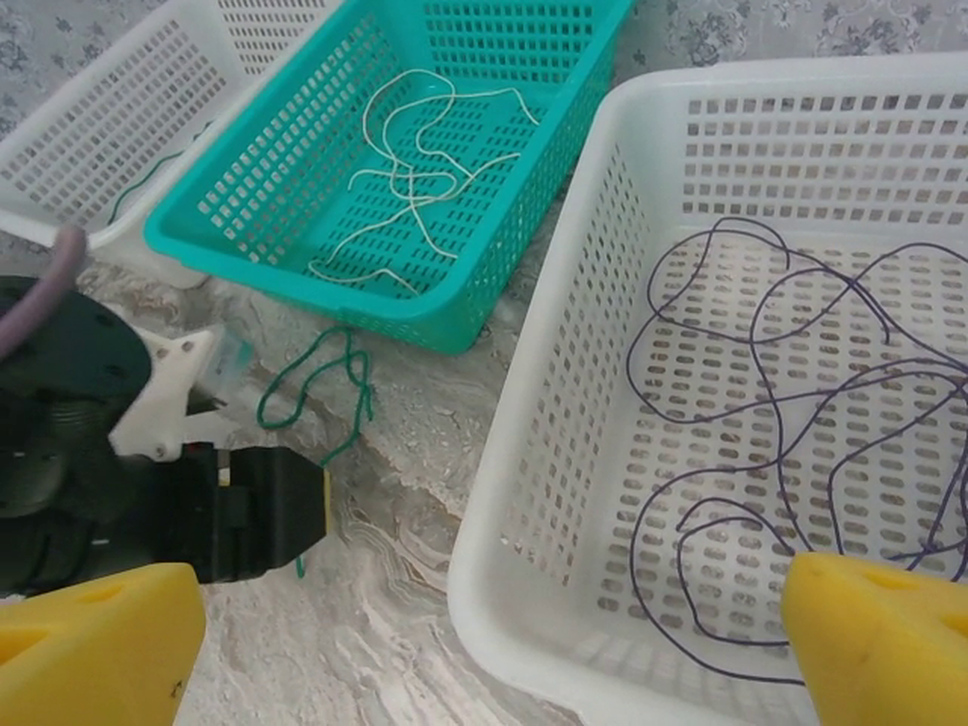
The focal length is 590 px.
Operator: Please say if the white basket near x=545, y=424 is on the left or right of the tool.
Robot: Right, as far as I can tell.
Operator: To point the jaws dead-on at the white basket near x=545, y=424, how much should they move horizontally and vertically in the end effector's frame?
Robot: Go 2.8 centimeters right and 7.5 centimeters down.
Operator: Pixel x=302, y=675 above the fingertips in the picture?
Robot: No.
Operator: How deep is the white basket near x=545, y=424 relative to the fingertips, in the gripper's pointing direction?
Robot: I'd say 17.3 centimeters.
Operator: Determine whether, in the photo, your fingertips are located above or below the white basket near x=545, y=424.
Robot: In the photo, the fingertips are below the white basket near x=545, y=424.
